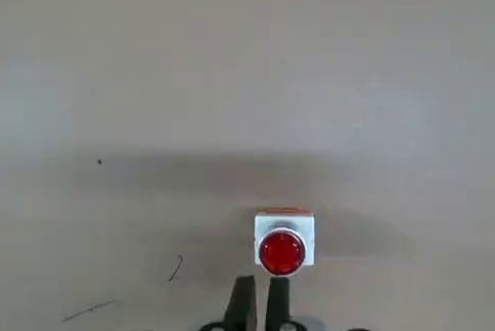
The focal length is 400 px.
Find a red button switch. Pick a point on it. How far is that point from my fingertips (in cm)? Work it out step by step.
Where the fingertips would meet: at (266, 294), depth ≈ 15.6 cm
Red button switch: at (282, 248), depth ≈ 21.4 cm
Ahead = object depth - fingertip depth = 21.4 - 15.6 = 5.8 cm
Right of the fingertips ≈ 0.6 cm
Down from the fingertips ≈ -0.4 cm
Total distance = √(ahead² + right² + down²) = √(5.8² + 0.6² + (-0.4)²) = 5.8 cm
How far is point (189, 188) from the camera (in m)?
0.295
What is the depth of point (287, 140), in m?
0.292
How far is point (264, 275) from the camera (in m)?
0.294
